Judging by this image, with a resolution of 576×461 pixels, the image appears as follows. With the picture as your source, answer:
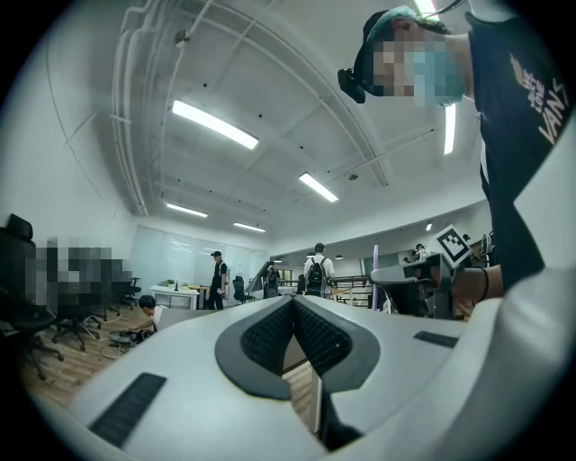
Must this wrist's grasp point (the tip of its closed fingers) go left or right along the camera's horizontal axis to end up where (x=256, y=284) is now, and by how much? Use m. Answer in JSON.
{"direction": "left", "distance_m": 0.266}

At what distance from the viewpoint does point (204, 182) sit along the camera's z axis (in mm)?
3617

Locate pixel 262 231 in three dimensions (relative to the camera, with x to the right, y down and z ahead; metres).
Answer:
(-1.296, 0.114, 6.414)

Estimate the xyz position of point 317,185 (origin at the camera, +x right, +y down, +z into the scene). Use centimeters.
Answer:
(54.0, -86.7, 254.4)

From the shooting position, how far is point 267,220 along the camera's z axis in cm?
591.6

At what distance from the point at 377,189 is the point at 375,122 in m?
2.123

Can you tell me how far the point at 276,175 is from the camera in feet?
11.665

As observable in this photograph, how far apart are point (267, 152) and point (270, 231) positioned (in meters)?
4.193

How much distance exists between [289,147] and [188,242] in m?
4.432

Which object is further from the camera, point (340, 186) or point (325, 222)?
point (325, 222)

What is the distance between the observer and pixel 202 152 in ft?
8.683

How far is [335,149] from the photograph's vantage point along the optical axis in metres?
2.633

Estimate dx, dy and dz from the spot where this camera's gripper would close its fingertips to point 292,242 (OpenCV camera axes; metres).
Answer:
(0.130, 0.469, 5.223)

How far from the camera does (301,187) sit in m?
4.069

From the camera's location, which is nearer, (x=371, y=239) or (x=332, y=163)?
(x=332, y=163)

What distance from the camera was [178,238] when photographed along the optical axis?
12.872 feet

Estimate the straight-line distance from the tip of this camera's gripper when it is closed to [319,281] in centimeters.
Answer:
236.5

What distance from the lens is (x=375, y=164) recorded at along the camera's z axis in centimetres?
264.9

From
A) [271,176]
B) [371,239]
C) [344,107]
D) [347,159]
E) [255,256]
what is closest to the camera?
[344,107]

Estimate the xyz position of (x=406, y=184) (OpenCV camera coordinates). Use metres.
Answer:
(3.126, -1.216, 2.879)

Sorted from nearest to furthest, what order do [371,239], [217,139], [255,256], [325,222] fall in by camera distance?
[217,139] → [325,222] → [255,256] → [371,239]

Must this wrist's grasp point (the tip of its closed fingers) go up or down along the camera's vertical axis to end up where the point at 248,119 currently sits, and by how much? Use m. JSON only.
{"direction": "up", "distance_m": 2.057}

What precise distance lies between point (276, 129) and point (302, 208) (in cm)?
328.3

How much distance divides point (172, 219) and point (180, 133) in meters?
3.081

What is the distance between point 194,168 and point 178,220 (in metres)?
2.151

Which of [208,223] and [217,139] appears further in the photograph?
[208,223]

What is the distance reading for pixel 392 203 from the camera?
10.201 feet
